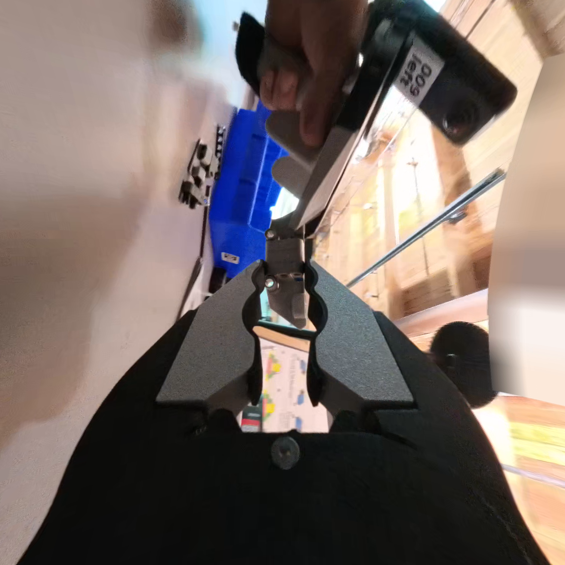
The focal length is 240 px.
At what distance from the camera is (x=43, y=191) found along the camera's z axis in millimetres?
63

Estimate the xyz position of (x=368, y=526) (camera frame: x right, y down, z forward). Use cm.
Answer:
(1.4, 4.1, 4.0)

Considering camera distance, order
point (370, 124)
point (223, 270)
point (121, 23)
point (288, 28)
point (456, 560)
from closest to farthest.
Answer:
point (456, 560) → point (121, 23) → point (288, 28) → point (370, 124) → point (223, 270)

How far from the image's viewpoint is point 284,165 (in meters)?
0.208

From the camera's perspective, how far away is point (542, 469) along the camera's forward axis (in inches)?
77.59

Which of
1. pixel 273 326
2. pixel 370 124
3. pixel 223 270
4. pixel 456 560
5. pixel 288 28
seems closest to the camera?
pixel 456 560

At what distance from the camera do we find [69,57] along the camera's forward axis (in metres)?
0.063

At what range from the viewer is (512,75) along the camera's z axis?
9.222ft

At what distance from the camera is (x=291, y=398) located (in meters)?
0.582

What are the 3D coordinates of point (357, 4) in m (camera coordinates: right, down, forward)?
(0.042, -0.155, 0.136)

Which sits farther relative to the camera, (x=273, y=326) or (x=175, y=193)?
(x=273, y=326)

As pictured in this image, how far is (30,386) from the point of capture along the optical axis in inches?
2.84

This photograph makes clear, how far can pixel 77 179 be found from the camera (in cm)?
7.4

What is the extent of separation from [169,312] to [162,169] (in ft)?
0.403

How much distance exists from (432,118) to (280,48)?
128mm

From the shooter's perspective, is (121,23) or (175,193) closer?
(121,23)

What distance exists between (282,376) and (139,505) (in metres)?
0.572

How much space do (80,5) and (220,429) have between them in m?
0.112

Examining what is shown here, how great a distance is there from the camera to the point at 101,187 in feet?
0.281

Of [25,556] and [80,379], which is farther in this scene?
[80,379]

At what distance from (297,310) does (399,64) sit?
0.583 feet

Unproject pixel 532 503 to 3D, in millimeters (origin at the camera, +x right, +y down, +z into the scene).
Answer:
(2070, 1835, 1981)
